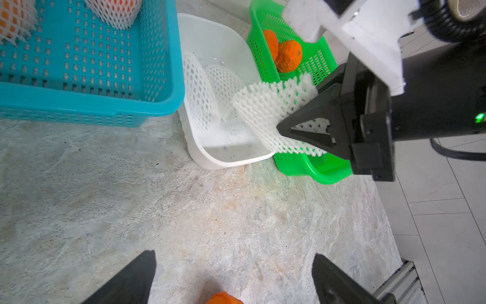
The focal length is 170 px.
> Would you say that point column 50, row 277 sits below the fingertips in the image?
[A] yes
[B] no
A
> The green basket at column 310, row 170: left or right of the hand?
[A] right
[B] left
A
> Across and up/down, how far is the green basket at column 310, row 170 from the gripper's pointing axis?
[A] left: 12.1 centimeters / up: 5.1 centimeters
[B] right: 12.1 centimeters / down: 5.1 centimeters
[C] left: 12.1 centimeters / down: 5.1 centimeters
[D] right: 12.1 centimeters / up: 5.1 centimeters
B
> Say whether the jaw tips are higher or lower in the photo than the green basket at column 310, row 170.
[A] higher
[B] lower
B
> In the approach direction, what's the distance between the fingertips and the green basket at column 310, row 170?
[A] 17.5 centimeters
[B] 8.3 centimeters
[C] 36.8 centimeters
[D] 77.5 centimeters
A
